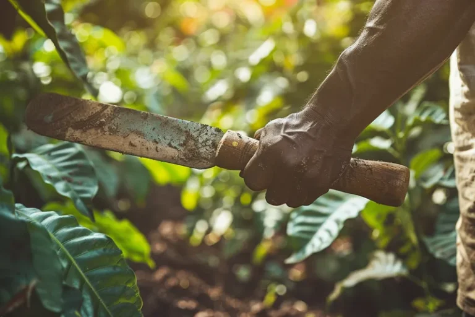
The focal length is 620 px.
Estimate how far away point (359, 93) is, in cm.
53.2
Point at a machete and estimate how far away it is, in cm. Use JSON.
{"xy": [186, 142], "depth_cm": 57.4}
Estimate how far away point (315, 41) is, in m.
1.02
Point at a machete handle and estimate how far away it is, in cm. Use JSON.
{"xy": [349, 182], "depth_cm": 56.2}
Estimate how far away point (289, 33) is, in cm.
104.4
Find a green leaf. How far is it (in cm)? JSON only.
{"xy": [112, 230], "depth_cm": 76.8}
